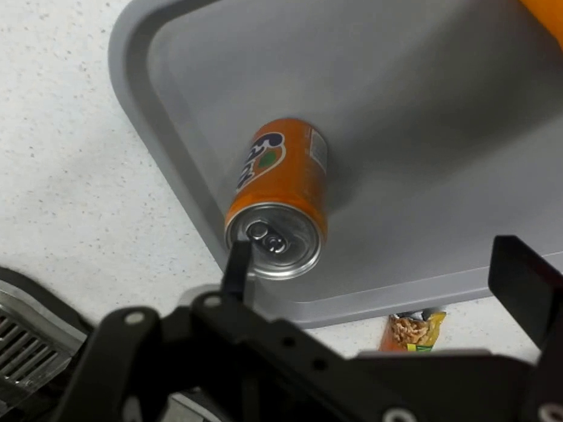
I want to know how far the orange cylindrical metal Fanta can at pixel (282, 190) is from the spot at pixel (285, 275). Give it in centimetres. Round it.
Approx. 5 centimetres
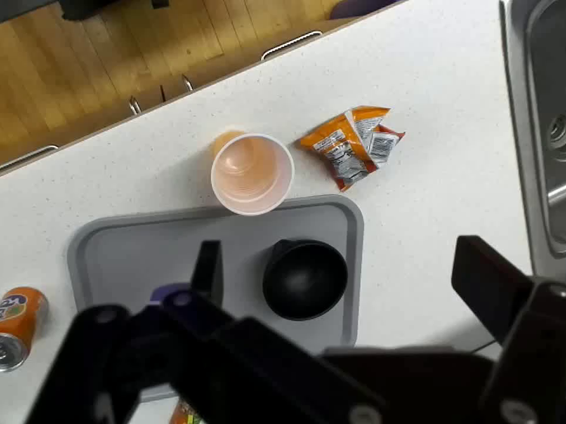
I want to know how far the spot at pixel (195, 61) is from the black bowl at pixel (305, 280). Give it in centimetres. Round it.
Approx. 94 centimetres
